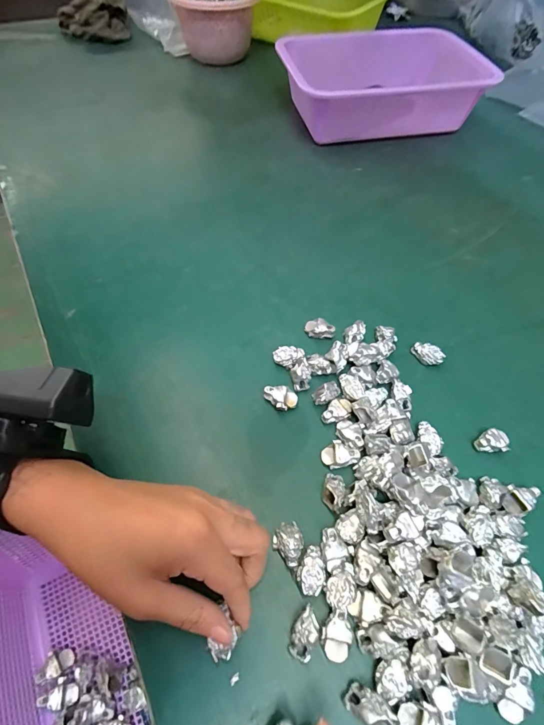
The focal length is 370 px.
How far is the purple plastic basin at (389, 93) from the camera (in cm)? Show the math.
Opposite edges: (290, 91), (503, 76)
Physical size: about 30.8 cm
Size in pixels = sqrt((503 - 290)^2 + (91 - 76)^2) = 214 px
Depth = focal length * physical size / size in pixels = 370 * 30.8 / 214 = 53.3 cm
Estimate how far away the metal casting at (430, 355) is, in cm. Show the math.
Opposite edges: (413, 345), (442, 363)
Physical size: about 2.9 cm
Size in pixels = sqrt((442 - 413)^2 + (363 - 345)^2) = 34 px
Depth = focal length * physical size / size in pixels = 370 * 2.9 / 34 = 31.6 cm
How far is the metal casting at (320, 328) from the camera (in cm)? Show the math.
Opposite edges: (304, 328), (335, 328)
Physical size: about 2.7 cm
Size in pixels = 335 - 304 = 31 px
Depth = focal length * physical size / size in pixels = 370 * 2.7 / 31 = 32.2 cm
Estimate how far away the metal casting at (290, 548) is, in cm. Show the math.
Opposite edges: (294, 521), (294, 569)
Physical size: about 3.0 cm
Size in pixels = 569 - 521 = 48 px
Depth = focal length * physical size / size in pixels = 370 * 3.0 / 48 = 23.1 cm
